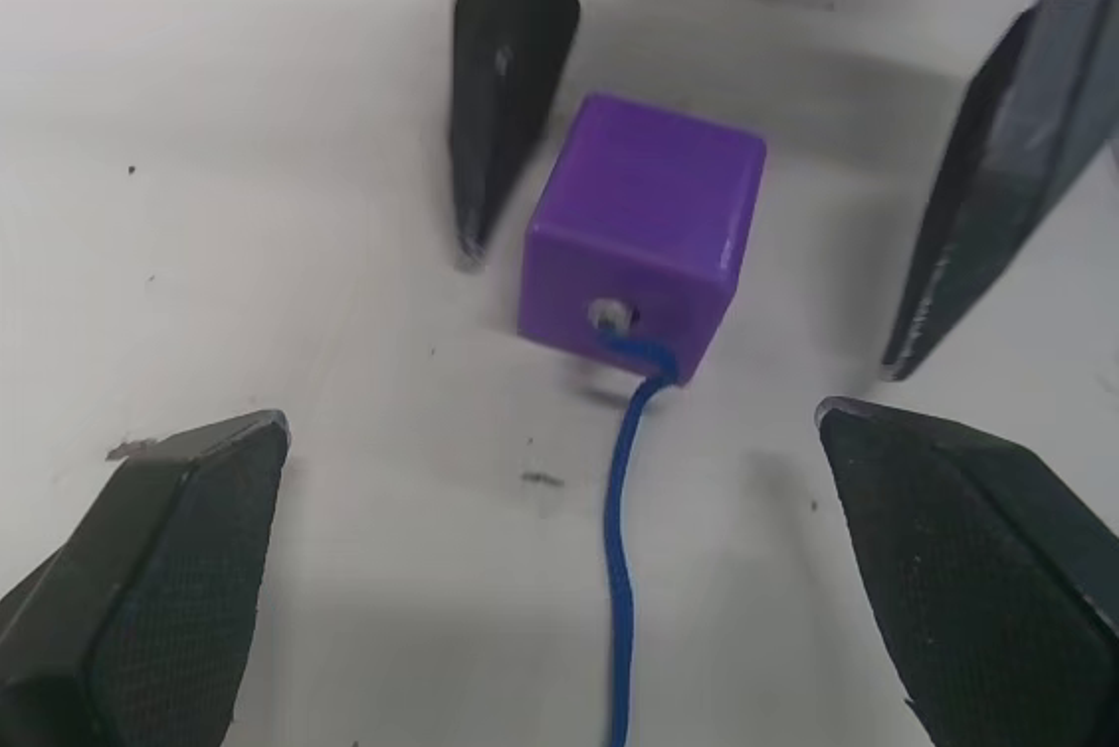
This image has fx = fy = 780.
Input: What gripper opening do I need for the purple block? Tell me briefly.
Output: 2.8cm
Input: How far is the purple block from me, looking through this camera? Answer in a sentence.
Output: That's 10.6cm.
